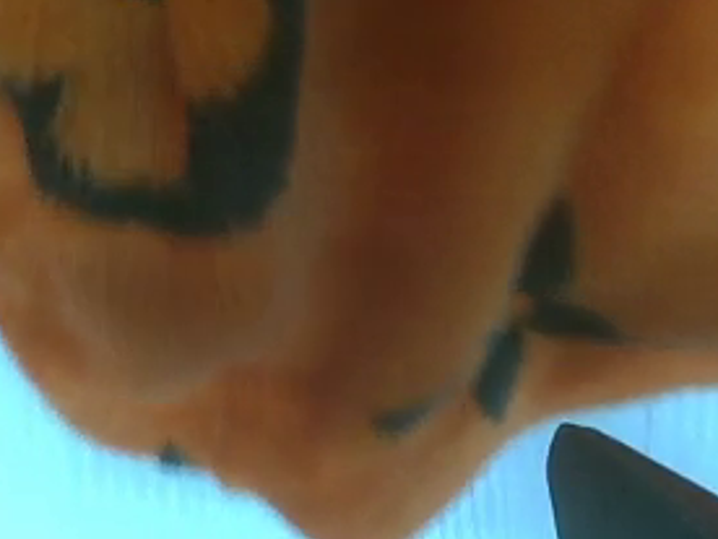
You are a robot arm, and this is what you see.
> How much distance separates the camera from the spot at (84, 477) in cm? Digits only.
25.2
> What's the depth to the spot at (219, 514) in cm? Digits only.
25.1
> Estimate the distance between the camera and the spot at (152, 480). Answer in cm. Digits only.
25.1
> Figure out whether the spot at (448, 535) or the spot at (693, 519) is nearer the camera.
spot at (693, 519)
> Quick one: depth of the spot at (656, 417) in cm? Digits only.
23.4
